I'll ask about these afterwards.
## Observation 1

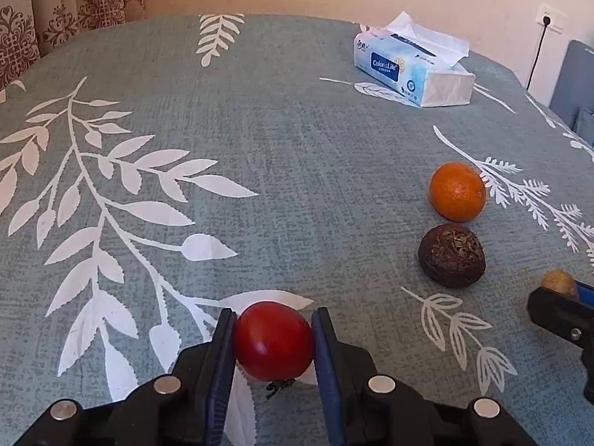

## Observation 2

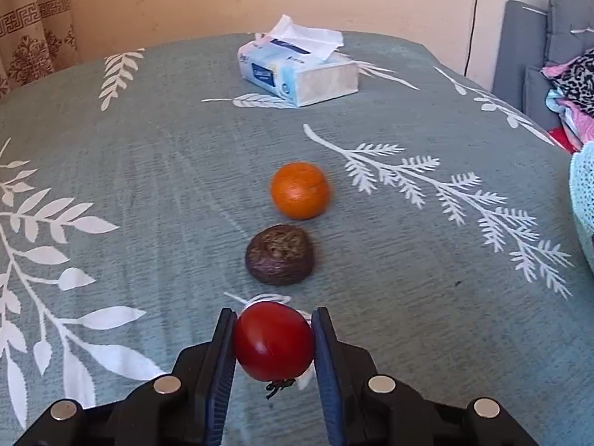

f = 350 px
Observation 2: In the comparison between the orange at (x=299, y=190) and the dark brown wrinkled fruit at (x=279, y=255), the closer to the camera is the dark brown wrinkled fruit.
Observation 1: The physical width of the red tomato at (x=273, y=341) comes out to 3 centimetres.
